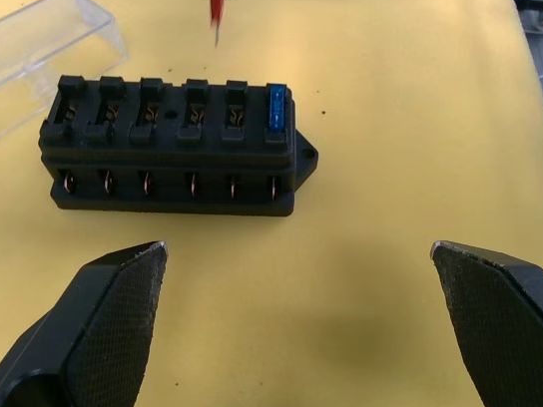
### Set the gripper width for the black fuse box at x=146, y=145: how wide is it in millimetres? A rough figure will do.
47 mm

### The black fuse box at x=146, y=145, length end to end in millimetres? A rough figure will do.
100 mm

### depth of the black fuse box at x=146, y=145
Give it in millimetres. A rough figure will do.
134 mm

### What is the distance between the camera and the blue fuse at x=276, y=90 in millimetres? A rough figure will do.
139 mm

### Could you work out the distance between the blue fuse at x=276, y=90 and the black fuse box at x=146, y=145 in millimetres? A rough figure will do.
49 mm

